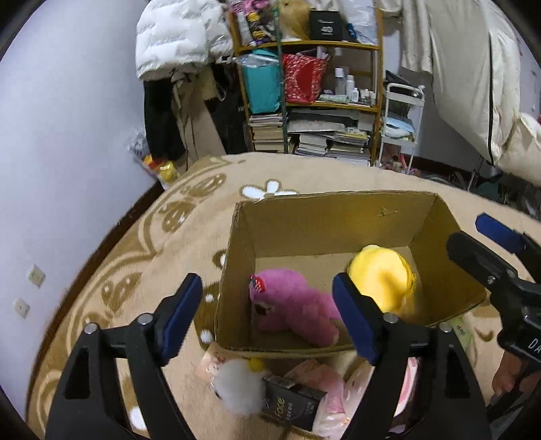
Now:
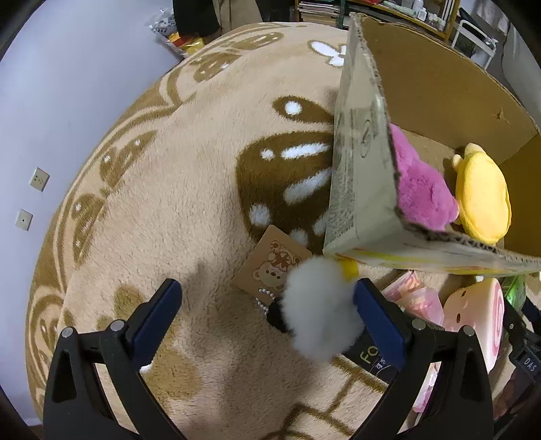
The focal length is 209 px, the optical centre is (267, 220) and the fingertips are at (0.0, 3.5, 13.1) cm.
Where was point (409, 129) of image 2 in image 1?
[311, 254]
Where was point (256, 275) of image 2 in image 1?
[208, 369]
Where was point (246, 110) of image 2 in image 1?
[196, 263]
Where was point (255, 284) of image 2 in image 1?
[208, 375]
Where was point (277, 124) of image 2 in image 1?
[215, 274]
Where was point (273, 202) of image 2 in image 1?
[213, 328]
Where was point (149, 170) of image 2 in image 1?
[139, 305]
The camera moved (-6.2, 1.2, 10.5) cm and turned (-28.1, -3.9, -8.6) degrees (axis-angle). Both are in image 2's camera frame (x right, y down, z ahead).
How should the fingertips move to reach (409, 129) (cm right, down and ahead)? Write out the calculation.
Match in image 1: (311, 254)
Lens distortion: too large to triangulate
Estimated depth ≈ 16.1 cm
Right of the camera ≈ 14.4 cm
Down from the camera ≈ -9.2 cm
Offset = (right, down, depth) - fingertips = (14.4, -9.2, 16.1) - (0.0, 3.5, 13.1) = (14.4, -12.7, 3.0) cm
Between the fingers? no
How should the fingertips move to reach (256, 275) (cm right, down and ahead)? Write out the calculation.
Match in image 1: (208, 369)
Lens distortion: too large to triangulate
Estimated depth ≈ 14.3 cm
Right of the camera = (x - centre x) × depth / focal length = (256 - 267) × 14.3 / 209 = -0.8 cm
Down from the camera = (y - centre y) × depth / focal length = (275 - 220) × 14.3 / 209 = 3.8 cm
Offset = (right, down, depth) - fingertips = (-0.8, 3.8, 14.3) - (0.0, 3.5, 13.1) = (-0.8, 0.3, 1.2) cm
Between the fingers? maybe
